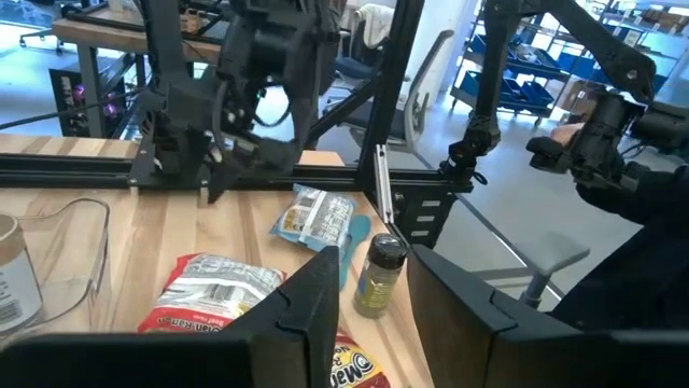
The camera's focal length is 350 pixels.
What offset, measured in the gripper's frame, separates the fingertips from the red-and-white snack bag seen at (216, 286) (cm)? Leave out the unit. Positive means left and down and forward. (+15.4, +16.6, +22.8)
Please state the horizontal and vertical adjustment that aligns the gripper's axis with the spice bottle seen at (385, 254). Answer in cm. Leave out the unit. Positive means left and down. (-3.4, +14.2)
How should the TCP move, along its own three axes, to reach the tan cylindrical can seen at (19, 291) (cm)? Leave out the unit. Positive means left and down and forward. (+30.9, +13.3, +16.9)
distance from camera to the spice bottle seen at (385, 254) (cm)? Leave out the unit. 39.9
